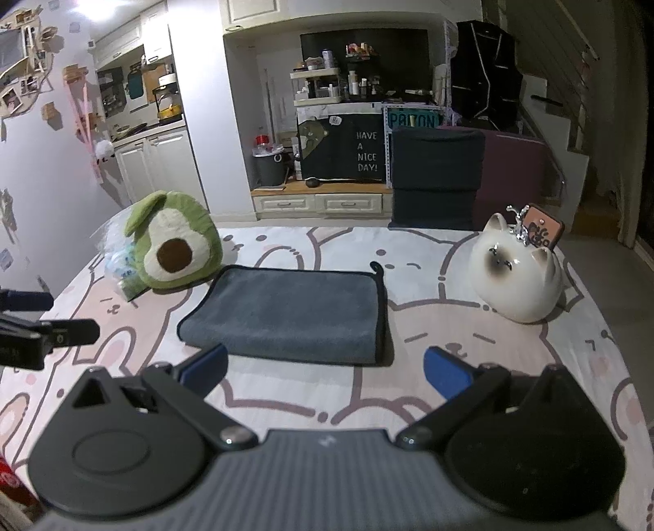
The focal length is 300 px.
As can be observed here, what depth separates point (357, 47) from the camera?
5.145ft

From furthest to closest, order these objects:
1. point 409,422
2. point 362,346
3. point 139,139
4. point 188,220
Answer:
point 139,139 > point 188,220 > point 362,346 > point 409,422

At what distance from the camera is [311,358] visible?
0.385 metres

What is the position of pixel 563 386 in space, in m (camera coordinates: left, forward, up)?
(-0.070, 0.065, -0.032)

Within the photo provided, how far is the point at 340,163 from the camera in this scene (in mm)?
2098

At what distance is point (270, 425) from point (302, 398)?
2.09 inches

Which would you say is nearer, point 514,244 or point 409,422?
point 409,422

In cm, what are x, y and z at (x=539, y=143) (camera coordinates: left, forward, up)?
(-130.8, 139.6, 82.7)

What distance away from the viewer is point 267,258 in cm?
59.1

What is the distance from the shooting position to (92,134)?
83.0cm

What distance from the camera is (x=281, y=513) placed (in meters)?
0.036

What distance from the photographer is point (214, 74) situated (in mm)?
1679

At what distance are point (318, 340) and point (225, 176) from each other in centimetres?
215.7

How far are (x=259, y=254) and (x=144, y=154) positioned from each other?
2366mm

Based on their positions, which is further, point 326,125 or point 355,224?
point 355,224

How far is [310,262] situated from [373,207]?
67.46 inches

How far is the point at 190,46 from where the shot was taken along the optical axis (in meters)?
1.531

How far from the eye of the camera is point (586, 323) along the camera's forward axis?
0.365 metres

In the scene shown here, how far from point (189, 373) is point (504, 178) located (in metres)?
1.965

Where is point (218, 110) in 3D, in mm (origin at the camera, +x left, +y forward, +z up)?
(785, 1851, 1206)

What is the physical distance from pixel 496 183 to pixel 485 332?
1.583m

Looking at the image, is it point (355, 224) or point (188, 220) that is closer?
point (188, 220)

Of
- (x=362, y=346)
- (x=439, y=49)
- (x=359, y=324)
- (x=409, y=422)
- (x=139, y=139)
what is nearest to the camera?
(x=409, y=422)
